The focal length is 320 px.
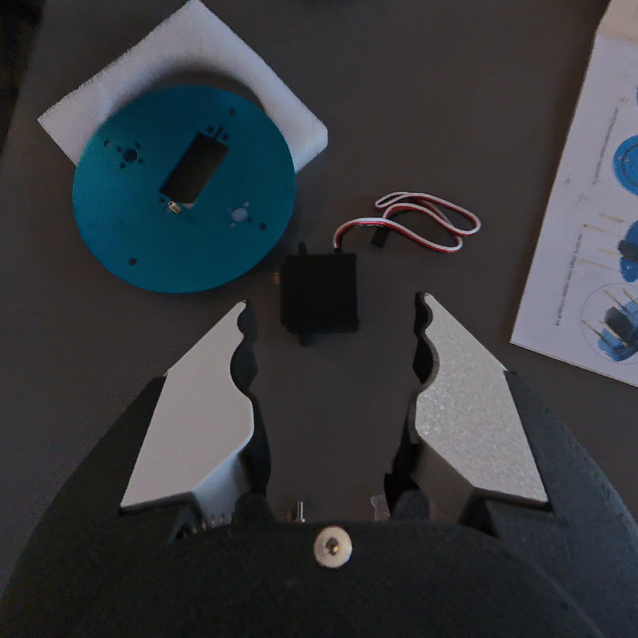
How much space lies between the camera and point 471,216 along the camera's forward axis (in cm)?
17.8

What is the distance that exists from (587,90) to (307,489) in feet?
0.951

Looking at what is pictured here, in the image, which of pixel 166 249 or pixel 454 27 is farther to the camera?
pixel 454 27

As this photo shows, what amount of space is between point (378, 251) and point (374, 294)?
0.026 m

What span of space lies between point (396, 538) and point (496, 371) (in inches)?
2.28

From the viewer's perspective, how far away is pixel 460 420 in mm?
74

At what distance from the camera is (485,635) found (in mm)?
39

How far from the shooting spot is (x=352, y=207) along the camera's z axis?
0.188 meters

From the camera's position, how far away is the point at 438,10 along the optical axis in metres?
0.202

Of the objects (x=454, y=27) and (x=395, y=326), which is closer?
(x=395, y=326)

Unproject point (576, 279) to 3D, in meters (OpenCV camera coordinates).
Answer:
(0.150, -0.023, 0.174)

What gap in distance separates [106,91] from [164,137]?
47 millimetres

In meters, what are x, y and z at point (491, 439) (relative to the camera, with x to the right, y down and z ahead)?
(0.040, 0.027, 0.069)

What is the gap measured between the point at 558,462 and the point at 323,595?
54 millimetres

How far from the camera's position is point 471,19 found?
0.656 feet

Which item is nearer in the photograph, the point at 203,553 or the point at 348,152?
the point at 203,553

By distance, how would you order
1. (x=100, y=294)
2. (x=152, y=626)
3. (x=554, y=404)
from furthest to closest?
(x=100, y=294)
(x=554, y=404)
(x=152, y=626)

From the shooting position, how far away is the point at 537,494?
0.058 m

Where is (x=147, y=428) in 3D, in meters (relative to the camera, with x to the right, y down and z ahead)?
(-0.040, 0.026, 0.077)

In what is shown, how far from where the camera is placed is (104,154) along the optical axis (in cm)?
18.5

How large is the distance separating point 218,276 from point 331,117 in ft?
0.395

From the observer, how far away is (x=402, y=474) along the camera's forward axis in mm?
166

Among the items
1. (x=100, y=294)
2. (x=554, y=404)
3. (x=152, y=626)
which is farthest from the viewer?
(x=100, y=294)
